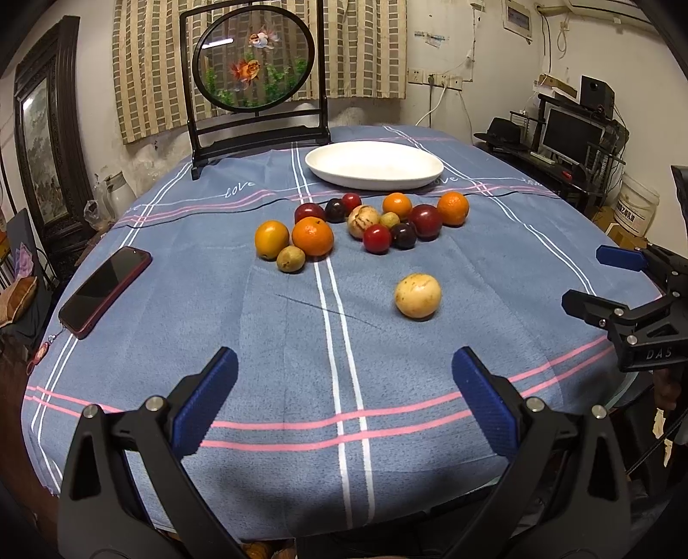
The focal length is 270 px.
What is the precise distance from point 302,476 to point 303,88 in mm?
1362

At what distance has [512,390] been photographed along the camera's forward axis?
0.231 feet

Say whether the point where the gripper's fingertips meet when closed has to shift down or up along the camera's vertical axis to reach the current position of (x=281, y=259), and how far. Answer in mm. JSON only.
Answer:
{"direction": "up", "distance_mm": 48}

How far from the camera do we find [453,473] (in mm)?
110

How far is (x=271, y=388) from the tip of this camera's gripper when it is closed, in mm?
71

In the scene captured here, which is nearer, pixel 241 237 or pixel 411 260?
pixel 411 260

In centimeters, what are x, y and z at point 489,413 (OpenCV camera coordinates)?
(4.9, 4.7, 7.0)

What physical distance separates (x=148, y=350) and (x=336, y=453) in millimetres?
187

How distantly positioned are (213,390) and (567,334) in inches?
10.68

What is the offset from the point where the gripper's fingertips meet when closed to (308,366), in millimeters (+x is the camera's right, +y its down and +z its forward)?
(-25, 30, 45)

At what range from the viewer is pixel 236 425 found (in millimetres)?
137

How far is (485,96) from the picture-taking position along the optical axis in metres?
1.154

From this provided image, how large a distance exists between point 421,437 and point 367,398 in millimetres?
43

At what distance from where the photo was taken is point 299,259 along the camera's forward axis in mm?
257

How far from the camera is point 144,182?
1.096 metres

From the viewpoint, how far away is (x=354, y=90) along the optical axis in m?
1.012

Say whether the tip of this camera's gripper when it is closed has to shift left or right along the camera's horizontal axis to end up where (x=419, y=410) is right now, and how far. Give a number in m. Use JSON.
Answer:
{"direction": "right", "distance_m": 0.047}

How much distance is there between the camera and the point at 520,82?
105.4cm

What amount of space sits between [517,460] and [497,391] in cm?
3.1

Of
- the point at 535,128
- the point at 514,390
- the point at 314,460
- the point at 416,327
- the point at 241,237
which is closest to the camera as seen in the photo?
the point at 514,390

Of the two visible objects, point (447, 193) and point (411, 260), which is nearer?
point (411, 260)

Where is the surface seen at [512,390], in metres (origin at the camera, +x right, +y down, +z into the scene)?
(0.057, 0.040, 0.070)

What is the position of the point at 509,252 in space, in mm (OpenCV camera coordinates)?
(205, -25, 282)

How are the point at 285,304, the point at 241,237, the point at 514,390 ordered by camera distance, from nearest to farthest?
the point at 514,390 < the point at 285,304 < the point at 241,237

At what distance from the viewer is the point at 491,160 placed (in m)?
0.568

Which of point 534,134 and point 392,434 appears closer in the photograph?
point 392,434

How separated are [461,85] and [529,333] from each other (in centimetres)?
154.2
